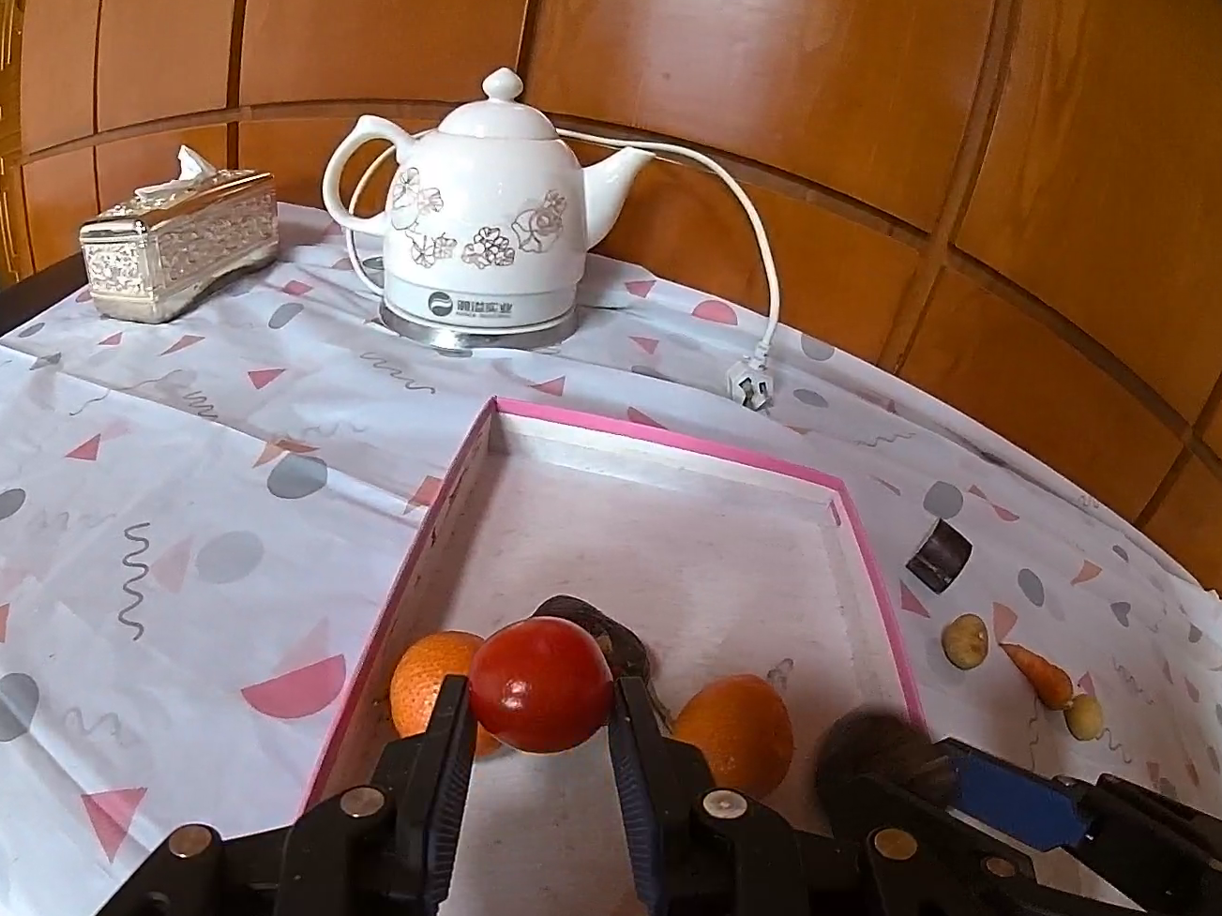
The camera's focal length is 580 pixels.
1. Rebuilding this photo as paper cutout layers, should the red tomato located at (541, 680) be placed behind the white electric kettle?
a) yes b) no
b) no
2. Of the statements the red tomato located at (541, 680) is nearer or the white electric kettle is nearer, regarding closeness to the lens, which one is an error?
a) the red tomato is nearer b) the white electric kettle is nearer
b) the white electric kettle is nearer
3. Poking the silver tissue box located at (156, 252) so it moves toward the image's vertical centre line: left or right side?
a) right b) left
b) left
